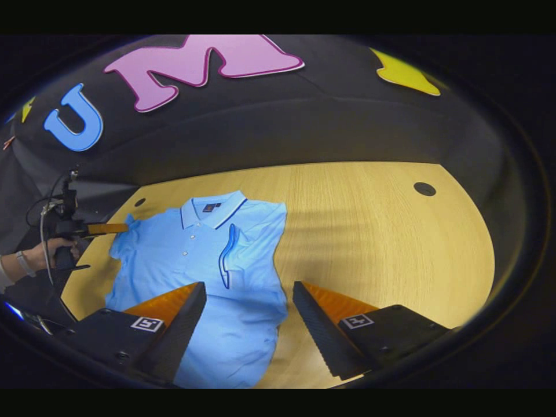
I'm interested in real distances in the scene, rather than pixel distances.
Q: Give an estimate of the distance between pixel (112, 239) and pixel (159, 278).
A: ~33.1 centimetres
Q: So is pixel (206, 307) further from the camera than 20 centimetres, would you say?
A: yes
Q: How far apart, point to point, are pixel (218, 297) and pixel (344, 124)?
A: ~51.1 centimetres
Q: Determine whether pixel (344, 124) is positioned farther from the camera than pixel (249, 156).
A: no
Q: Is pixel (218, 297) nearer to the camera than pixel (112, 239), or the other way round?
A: pixel (218, 297)
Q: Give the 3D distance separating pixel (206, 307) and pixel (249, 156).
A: ~46.2 centimetres
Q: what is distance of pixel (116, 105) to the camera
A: ~26.7 centimetres
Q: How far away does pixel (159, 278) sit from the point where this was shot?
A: ~29.3 centimetres
